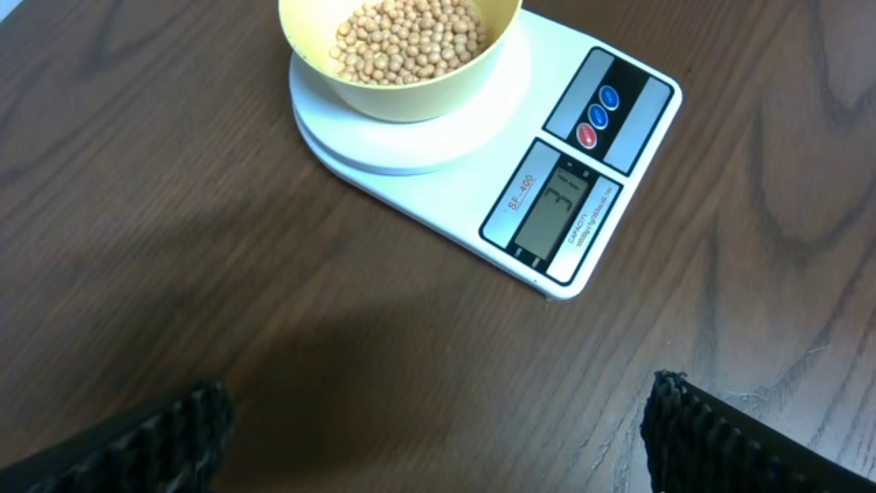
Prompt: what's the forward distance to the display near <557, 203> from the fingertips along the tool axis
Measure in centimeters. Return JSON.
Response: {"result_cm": 15.7}

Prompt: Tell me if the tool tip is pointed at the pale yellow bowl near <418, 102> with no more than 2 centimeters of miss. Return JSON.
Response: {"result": false}

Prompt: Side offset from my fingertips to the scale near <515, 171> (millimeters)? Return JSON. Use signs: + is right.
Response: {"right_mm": 42}

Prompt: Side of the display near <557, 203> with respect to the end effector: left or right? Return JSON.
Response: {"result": "right"}

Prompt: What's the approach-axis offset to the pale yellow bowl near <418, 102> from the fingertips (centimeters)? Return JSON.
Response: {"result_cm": 15.2}

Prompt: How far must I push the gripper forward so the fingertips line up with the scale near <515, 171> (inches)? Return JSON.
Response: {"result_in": 6.7}

